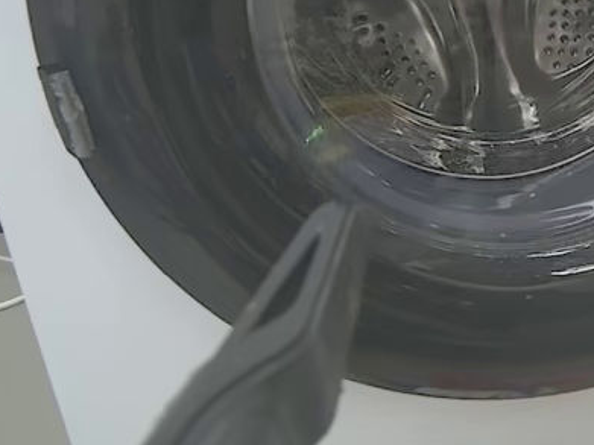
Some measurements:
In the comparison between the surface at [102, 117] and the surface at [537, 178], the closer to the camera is the surface at [102, 117].
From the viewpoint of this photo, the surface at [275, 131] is 18.4 in away.
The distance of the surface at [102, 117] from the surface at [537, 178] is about 10.4 in.
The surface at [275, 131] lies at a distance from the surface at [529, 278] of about 7.2 in.
